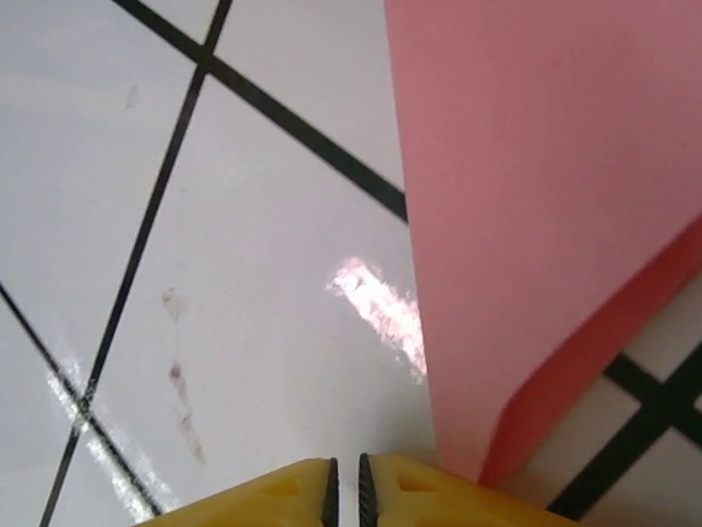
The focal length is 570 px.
Question: Quick one: depth of the spot at pixel (331, 190)? Measure in cm. Roughly is fine.
Answer: It's about 10 centimetres away.

Question: Camera-to-spot at pixel (41, 10) range? Measure in cm. Roughly is fine.
Answer: Roughly 15 centimetres from the viewpoint.

Question: What is the depth value of the spot at pixel (522, 233)? Measure in cm. Roughly is fine.
Answer: It's 8 centimetres away.

Question: Given 5 centimetres, is the spot at pixel (257, 87) nearer the camera than that? (Y/N)
Answer: N

Question: camera to the spot at pixel (34, 421) longer than camera to the spot at pixel (87, 82)? (Y/N)
Answer: Y

